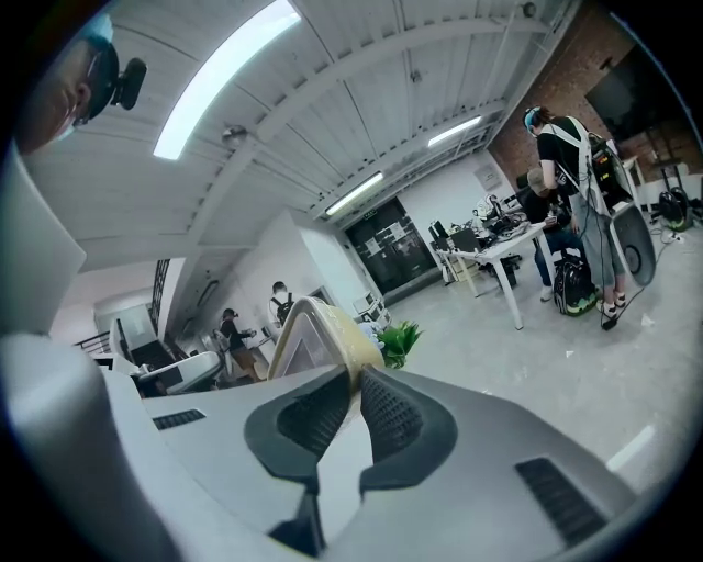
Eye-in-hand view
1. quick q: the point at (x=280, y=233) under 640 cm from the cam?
yes
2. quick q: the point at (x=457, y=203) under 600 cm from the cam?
yes
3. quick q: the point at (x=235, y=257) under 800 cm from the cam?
yes
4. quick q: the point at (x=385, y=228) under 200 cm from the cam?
no
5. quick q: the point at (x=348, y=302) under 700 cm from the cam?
yes
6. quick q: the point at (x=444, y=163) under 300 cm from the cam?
no
